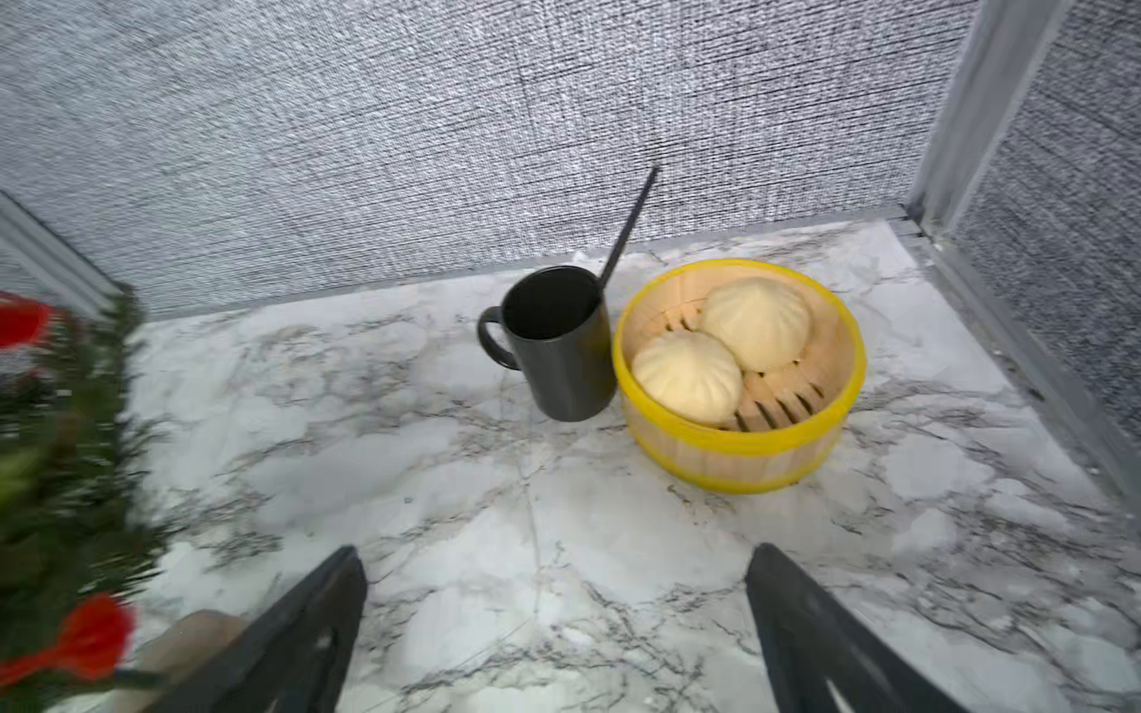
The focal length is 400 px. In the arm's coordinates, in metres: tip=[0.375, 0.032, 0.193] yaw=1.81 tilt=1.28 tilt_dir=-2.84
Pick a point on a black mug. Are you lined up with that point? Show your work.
Black mug: pixel (552, 318)
Where the gripper would land if it went straight down: (629, 699)
Gap right in the image ≈ -0.031 m
Gap up in the image ≈ 0.233 m
Image right, in the arm's axes = (cos(yaw), sin(yaw)) = (cos(1.81), sin(1.81)) = (-0.237, 0.972)
Image up, in the arm's axes = (-sin(yaw), cos(yaw)) = (-0.972, -0.237)
Move = gap right × image right + gap up × image up = -0.031 × (-0.237, 0.972) + 0.233 × (-0.972, -0.237) = (-0.219, -0.085) m
New position = tip + move = (0.375, 0.032) + (-0.219, -0.085) = (0.156, -0.053) m
Length of the move = √((-0.219)² + (-0.085)²) = 0.235 m
Lined up (within 0.02 m)? 0.235 ≥ 0.02, so no
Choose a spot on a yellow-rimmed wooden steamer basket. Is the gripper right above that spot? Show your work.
Yellow-rimmed wooden steamer basket: pixel (758, 454)
Where the gripper would land if it went straight down: (629, 699)
Gap right in the image ≈ 0.093 m
Gap up in the image ≈ 0.096 m
Image right, in the arm's axes = (cos(yaw), sin(yaw)) = (cos(1.81), sin(1.81)) = (-0.237, 0.972)
Image up, in the arm's axes = (-sin(yaw), cos(yaw)) = (-0.972, -0.237)
Move = gap right × image right + gap up × image up = 0.093 × (-0.237, 0.972) + 0.096 × (-0.972, -0.237) = (-0.115, 0.068) m
New position = tip + move = (0.375, 0.032) + (-0.115, 0.068) = (0.260, 0.100) m
Length of the move = √((-0.115)² + 0.068²) = 0.134 m
Lined up (within 0.02 m)? 0.134 ≥ 0.02, so no
